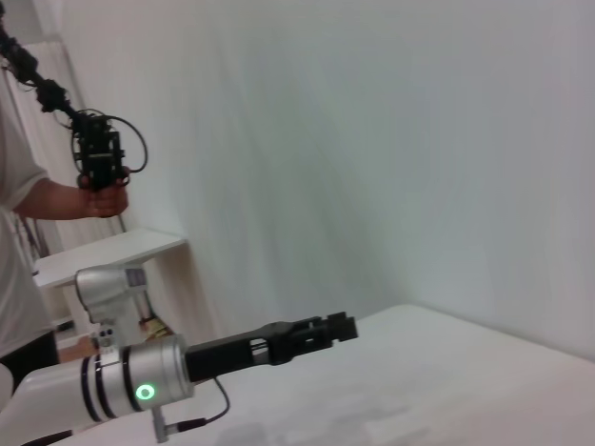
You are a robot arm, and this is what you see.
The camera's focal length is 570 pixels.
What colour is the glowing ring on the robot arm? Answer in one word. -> Green
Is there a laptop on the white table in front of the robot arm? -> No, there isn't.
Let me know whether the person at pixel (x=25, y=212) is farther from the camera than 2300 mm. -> No
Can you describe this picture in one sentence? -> A white and black robot arm with a glowing green ring reaches over a white table, while a partly visible person at the left holds a black device with cables.
